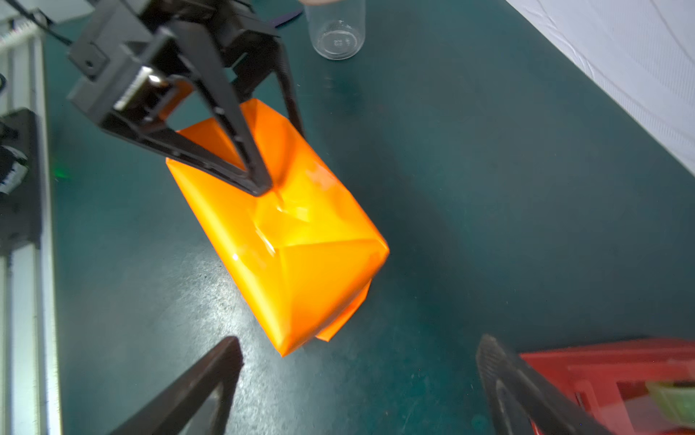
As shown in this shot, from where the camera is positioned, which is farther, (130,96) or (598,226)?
(598,226)

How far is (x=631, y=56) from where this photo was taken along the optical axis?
32.4 centimetres

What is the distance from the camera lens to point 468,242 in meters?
0.287

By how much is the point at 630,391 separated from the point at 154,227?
48.3 centimetres

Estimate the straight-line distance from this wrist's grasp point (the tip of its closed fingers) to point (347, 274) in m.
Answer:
0.051

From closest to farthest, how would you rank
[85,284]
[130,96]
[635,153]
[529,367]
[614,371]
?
[529,367], [130,96], [614,371], [85,284], [635,153]

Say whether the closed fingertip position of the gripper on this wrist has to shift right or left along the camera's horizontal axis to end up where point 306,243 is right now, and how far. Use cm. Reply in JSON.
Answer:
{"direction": "left", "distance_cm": 2.7}

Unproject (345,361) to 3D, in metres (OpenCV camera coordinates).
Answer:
(-0.005, 0.138, 0.244)

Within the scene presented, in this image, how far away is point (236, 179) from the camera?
147 millimetres

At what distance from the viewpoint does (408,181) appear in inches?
12.38

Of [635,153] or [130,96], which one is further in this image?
[635,153]

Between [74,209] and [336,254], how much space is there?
1.241 feet

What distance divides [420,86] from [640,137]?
308mm

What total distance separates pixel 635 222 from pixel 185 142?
1.529 feet

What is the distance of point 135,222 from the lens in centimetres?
29.9

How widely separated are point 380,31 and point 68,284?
1.756 ft

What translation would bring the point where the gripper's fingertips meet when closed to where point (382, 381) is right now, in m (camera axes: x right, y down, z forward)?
(0.030, 0.103, 0.143)

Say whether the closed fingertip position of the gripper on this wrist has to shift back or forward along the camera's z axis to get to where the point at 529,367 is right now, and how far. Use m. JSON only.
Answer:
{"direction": "back", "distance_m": 0.024}

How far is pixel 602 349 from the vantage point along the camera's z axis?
0.233m

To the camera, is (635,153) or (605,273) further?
(635,153)

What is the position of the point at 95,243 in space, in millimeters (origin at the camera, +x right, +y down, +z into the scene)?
(-305, 34, 290)

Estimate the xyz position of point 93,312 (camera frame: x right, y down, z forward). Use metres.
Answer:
(-0.277, 0.099, 0.262)

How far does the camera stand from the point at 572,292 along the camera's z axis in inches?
10.48

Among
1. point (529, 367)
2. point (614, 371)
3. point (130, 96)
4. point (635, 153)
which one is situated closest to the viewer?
point (529, 367)

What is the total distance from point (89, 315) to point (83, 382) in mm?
60

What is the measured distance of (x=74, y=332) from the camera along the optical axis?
255 millimetres

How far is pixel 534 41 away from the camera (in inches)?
15.82
